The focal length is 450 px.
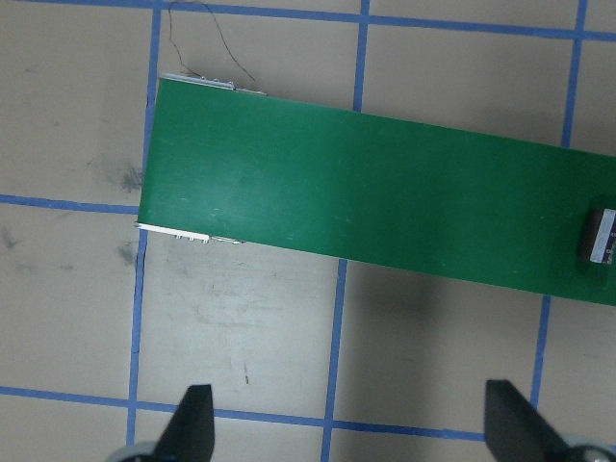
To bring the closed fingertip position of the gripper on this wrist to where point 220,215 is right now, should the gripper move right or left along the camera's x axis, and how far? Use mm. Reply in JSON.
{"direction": "left", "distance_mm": 106}

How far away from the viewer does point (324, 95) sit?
0.521 metres

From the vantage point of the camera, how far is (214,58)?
1.715ft

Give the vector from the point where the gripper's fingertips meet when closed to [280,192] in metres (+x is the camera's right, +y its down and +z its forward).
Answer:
(-0.044, -0.098, 0.295)

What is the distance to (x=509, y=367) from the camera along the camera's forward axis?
1.737 feet

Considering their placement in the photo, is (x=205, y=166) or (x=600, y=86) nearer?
(x=205, y=166)

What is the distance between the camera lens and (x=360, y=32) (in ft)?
1.692

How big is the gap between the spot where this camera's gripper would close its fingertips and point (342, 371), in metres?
0.392

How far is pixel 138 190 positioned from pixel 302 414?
13.21 inches

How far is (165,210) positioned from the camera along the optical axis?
460mm

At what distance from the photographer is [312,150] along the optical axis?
1.489 feet

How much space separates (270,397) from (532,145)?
0.408 m

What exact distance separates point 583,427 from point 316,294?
358mm

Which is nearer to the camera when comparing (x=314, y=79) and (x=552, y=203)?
(x=552, y=203)

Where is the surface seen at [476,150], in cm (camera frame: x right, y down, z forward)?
(16.7, -8.1, 45.1)

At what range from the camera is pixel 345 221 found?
454 mm

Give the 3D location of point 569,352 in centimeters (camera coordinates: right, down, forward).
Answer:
(30.5, 14.5, 52.6)

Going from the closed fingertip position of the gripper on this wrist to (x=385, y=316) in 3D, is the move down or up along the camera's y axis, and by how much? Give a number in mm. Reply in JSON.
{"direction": "down", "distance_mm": 44}

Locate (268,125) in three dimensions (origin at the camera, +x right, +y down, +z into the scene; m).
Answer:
(-0.045, -0.107, 0.454)

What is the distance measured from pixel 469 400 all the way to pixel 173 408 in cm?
35.8

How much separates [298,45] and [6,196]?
39.7cm

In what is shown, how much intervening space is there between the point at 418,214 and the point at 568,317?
0.784 ft

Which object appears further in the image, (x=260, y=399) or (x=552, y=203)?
(x=260, y=399)

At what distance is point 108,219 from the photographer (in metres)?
0.536

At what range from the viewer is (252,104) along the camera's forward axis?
45.3 centimetres
